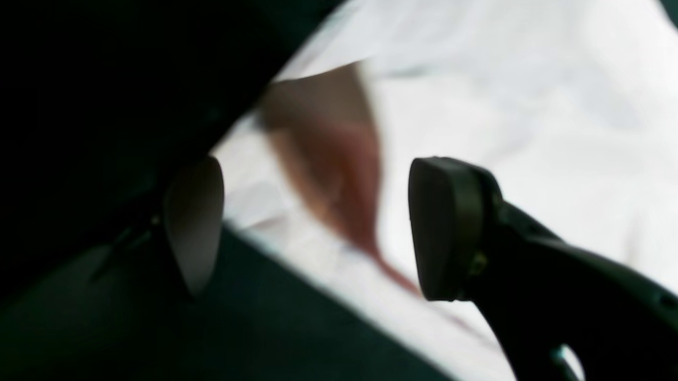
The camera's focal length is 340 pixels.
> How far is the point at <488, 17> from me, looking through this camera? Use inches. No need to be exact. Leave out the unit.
10
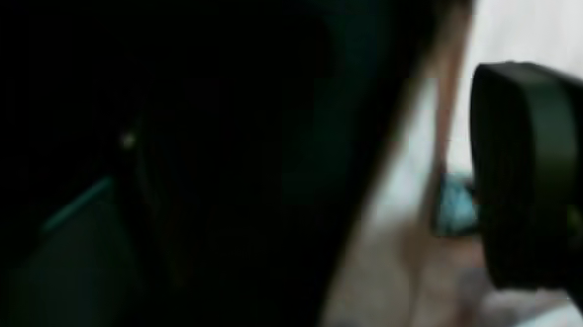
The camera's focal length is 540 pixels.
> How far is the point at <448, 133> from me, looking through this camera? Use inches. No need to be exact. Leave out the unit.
6
